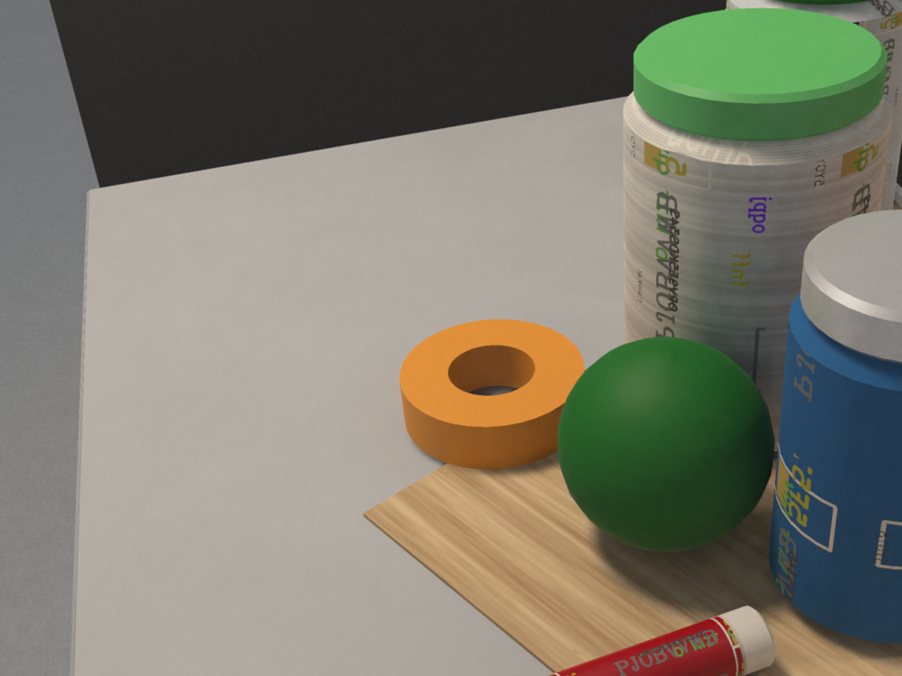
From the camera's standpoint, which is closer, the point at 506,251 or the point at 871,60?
the point at 871,60

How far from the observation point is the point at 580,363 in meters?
0.446

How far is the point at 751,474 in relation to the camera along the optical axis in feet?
1.172

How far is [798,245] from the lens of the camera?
373 millimetres

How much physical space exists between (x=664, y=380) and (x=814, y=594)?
0.242 feet

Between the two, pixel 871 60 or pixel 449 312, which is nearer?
pixel 871 60

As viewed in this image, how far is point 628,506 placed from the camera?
35.7cm

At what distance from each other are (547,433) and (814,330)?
13.2cm

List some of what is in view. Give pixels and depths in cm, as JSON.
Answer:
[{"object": "jar", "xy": [744, 173], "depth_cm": 36.1}]

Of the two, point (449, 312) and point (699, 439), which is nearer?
point (699, 439)

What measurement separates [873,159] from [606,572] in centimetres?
15.1

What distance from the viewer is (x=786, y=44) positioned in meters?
0.382

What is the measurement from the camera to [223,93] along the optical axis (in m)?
0.797

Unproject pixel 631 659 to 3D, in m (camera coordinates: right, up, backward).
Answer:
(0.049, -0.087, -0.332)

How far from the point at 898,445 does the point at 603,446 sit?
0.277 feet

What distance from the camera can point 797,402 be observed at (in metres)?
0.326

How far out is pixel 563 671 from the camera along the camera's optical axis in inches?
13.11

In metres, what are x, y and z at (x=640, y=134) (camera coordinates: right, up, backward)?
(0.059, 0.064, -0.381)
